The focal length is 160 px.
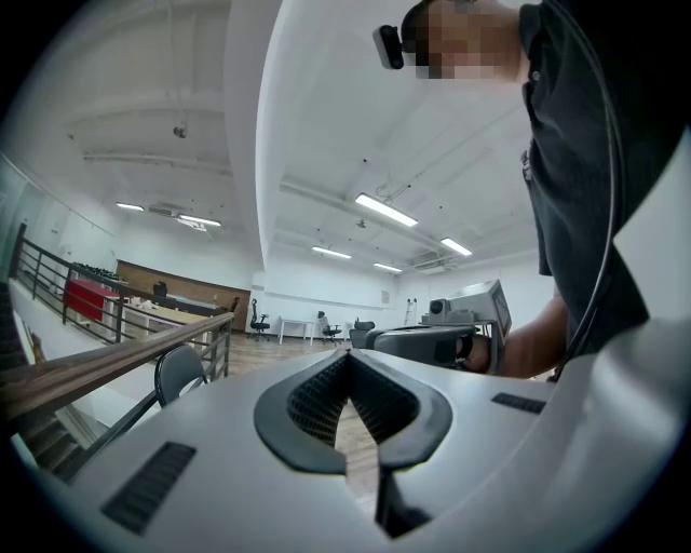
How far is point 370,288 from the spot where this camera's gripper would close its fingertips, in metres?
6.84

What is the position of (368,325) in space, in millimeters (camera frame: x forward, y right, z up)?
(2533, 363, -850)

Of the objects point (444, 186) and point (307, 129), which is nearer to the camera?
point (307, 129)

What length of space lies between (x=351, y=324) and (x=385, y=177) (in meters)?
5.25

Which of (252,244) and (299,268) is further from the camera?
(299,268)

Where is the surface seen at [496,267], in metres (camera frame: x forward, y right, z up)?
(3.926, 4.560, 0.168)

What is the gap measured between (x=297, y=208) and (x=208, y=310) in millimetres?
3030

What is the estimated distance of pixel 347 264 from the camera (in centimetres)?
653.3

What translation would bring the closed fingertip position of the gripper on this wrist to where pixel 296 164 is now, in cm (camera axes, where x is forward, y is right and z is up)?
(248.5, -91.7, 203.5)

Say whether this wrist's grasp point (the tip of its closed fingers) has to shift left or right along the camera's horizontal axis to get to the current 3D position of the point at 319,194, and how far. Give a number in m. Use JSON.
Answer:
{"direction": "left", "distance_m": 0.565}

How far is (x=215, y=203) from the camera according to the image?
3.33m

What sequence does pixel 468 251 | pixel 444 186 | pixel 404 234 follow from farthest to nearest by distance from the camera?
pixel 404 234
pixel 468 251
pixel 444 186

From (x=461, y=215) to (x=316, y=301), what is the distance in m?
5.25

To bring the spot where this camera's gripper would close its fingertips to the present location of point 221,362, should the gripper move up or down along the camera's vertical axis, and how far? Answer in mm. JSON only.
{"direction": "down", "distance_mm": 1585}

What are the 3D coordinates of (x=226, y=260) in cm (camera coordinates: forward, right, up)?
(462.8, -392.1, 39.4)

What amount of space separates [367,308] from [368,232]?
3.38 m

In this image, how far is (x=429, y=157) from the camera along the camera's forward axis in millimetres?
2131

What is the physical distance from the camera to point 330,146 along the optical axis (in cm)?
220.1

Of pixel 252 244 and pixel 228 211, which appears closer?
pixel 252 244

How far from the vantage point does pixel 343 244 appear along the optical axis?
5.33 m

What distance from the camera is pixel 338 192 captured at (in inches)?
129.45

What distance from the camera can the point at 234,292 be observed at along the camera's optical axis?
15.236 feet

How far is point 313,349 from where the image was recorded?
4344 millimetres

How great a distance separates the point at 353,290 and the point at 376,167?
4.70 meters

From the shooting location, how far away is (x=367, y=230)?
14.825ft

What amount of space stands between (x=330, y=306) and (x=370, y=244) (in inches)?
106.88

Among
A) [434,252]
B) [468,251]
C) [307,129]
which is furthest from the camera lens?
[434,252]
